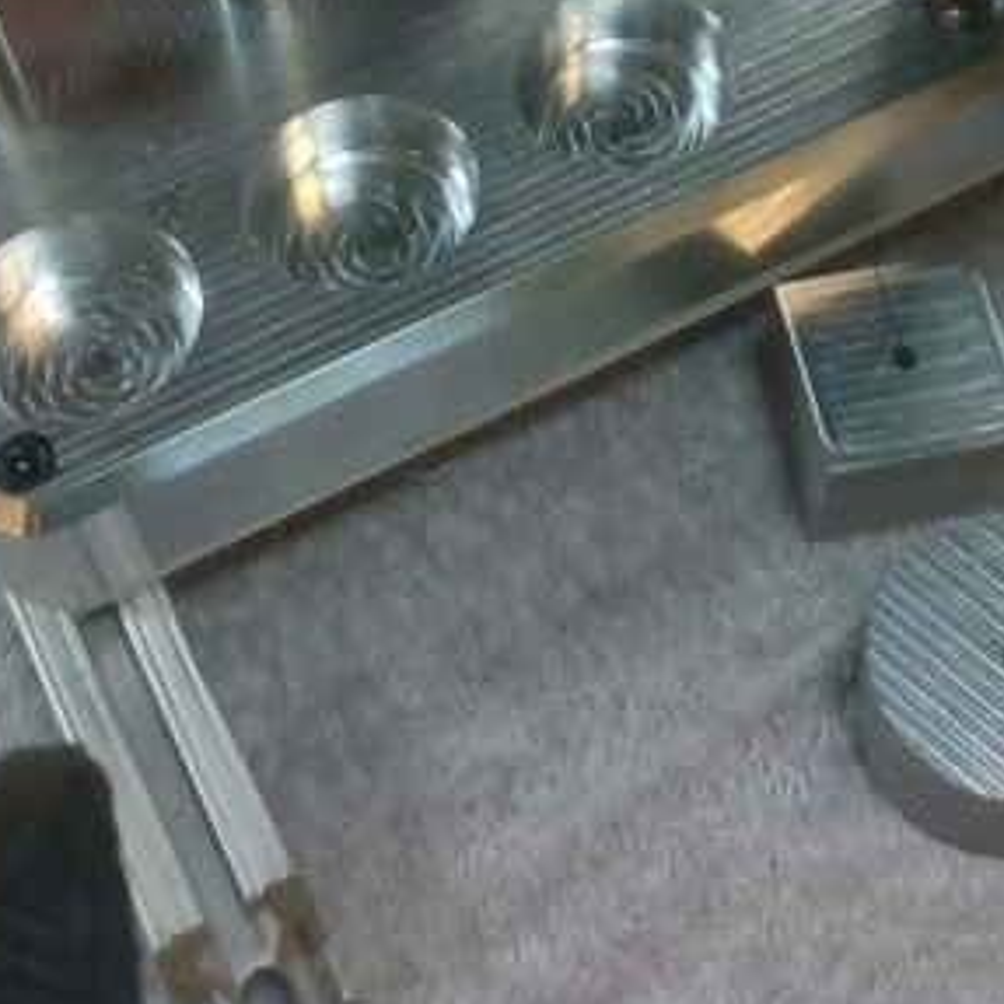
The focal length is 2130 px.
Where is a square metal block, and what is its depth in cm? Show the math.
Location: (890, 372)
Edge pixels: (880, 266), (923, 517)
Span in pixels = sqrt((923 - 880)^2 + (517 - 266)^2) = 255 px
True span: about 4.6 cm
Distance from the camera = focal length * true span / span in pixels = 2130 * 4.6 / 255 = 38.4 cm
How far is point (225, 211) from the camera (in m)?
0.37
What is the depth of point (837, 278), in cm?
39.1
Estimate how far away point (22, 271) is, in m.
0.36
